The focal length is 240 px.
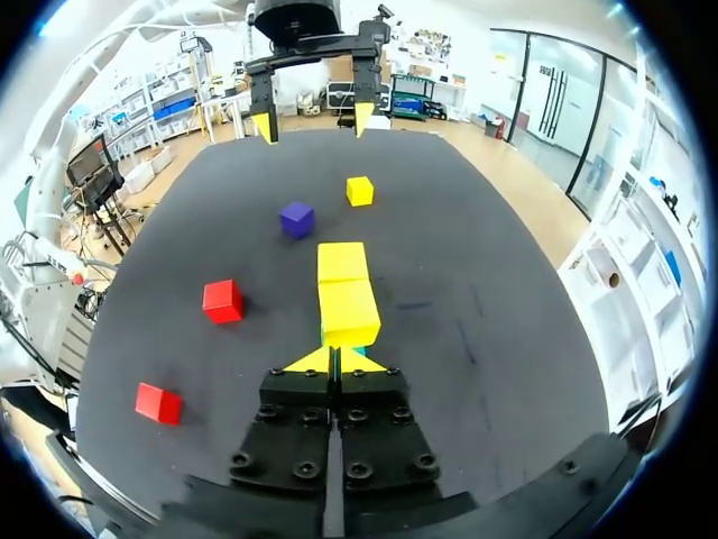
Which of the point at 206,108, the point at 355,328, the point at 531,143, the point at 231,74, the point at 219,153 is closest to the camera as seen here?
the point at 355,328

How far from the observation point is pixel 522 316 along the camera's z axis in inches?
8.41

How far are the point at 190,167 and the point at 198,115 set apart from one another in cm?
409.9

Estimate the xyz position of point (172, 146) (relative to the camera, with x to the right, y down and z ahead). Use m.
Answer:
(-2.834, -1.901, 2.829)

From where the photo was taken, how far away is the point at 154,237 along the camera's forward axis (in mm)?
293

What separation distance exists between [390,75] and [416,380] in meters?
4.08

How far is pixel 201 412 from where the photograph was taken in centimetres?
14.8

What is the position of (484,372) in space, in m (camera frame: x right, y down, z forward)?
(0.132, 0.105, 0.177)

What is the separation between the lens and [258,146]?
50.1 cm

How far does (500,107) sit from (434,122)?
160.3 cm

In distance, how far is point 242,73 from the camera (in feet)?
4.70

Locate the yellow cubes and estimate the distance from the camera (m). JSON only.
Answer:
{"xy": [347, 311], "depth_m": 0.124}

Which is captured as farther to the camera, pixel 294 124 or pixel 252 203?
pixel 294 124

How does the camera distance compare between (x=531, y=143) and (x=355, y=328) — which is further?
(x=531, y=143)

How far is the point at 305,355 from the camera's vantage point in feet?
0.63

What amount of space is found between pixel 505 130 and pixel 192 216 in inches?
193.68

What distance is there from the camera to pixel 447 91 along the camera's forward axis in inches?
131.57

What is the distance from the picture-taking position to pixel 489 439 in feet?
0.43
